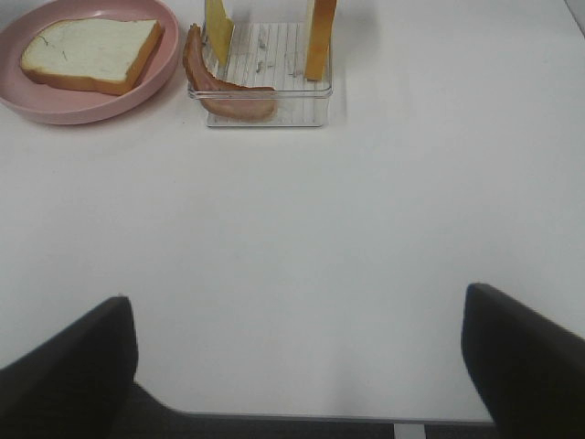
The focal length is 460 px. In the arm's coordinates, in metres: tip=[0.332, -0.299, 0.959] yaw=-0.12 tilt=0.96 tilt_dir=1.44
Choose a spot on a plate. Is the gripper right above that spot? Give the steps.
Plate: pixel (46, 104)
Going straight down, the gripper lands at: (279, 436)
Error right in the picture ~ -0.237 m
Error up in the picture ~ 0.301 m
Picture right, in the arm's axes = (cos(yaw), sin(yaw)) = (cos(-0.12), sin(-0.12)) = (0.993, -0.120)
Picture up, in the arm's axes = (-sin(yaw), cos(yaw)) = (0.120, 0.993)
Move = error right * picture right + error up * picture up = -0.237 * (0.993, -0.120) + 0.301 * (0.120, 0.993) = (-0.199, 0.327) m
Target = tip + move = (0.332, -0.299) + (-0.199, 0.327) = (0.133, 0.028) m
Length of the move = sqrt((-0.199)**2 + 0.327**2) = 0.383 m
Lined up (within 0.02 m)? 0.383 >= 0.02, so no
